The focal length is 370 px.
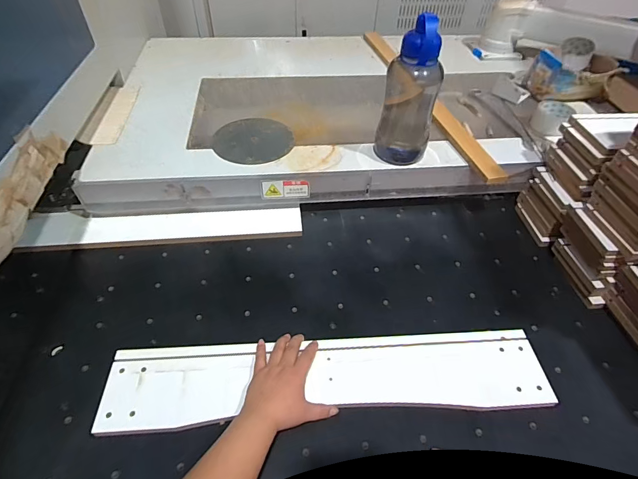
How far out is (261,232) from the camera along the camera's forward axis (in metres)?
0.798

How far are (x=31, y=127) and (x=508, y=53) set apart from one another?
50.15 inches

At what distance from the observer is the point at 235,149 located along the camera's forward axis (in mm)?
793

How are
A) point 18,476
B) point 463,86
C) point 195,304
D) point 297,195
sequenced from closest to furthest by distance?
1. point 18,476
2. point 195,304
3. point 297,195
4. point 463,86

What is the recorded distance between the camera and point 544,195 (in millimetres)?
758

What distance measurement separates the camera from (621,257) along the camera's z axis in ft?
1.993

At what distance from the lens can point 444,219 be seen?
825 millimetres

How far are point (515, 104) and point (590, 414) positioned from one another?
0.752 metres

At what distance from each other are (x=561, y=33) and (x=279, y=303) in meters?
1.099

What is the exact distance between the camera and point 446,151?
809 mm

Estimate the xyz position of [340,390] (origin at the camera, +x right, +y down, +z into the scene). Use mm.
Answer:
(32, 225, 551)

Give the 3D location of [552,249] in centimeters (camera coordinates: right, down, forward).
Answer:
(47.0, 2.1, 74.7)

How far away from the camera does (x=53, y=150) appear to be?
645 mm

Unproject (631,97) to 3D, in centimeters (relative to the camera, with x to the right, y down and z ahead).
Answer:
(85.7, -39.1, 101.9)

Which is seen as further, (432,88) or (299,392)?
(432,88)

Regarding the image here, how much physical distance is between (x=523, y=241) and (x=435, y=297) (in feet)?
0.857

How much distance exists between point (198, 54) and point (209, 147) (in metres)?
0.472

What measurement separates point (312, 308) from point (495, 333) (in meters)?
0.313

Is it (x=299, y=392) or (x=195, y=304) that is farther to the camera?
(x=195, y=304)

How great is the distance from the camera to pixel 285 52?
111.4 centimetres

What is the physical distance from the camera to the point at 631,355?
0.619 meters

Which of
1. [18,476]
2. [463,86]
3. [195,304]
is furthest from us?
[463,86]

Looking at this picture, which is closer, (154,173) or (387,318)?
(387,318)
